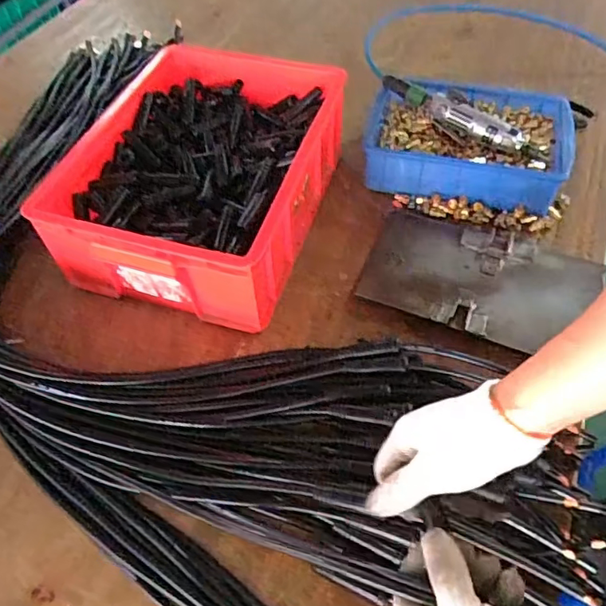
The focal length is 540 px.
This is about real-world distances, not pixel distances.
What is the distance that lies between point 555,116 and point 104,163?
67.8 centimetres

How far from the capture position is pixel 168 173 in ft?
2.385

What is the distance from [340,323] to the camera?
700 millimetres

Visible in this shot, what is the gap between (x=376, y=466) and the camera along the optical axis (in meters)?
0.464

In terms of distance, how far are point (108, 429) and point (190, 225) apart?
0.876 ft

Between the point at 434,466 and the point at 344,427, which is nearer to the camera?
the point at 434,466

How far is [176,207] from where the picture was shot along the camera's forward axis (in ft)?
2.287

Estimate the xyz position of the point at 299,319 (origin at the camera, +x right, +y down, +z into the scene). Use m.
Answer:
(-0.005, 0.021, 0.704)

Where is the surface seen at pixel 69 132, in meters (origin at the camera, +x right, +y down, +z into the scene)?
(-0.406, -0.297, 0.940)

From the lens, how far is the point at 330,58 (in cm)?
120.8

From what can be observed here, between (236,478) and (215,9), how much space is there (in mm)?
1118

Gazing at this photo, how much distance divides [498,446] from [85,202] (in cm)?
57.0

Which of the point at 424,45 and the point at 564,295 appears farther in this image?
the point at 424,45

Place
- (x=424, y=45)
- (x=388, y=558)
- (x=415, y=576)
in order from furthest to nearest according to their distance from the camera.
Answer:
(x=424, y=45) > (x=388, y=558) > (x=415, y=576)

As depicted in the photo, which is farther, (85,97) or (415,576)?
(85,97)

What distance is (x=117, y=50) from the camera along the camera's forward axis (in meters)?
1.114

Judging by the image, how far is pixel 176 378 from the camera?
0.645 meters

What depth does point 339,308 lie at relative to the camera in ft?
2.346

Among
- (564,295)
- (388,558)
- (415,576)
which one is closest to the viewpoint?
(415,576)

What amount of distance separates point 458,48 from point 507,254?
59.9 cm

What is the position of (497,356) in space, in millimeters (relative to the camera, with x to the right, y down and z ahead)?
(236, 64, 654)

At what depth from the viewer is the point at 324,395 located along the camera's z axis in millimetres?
607

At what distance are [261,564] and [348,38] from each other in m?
1.078
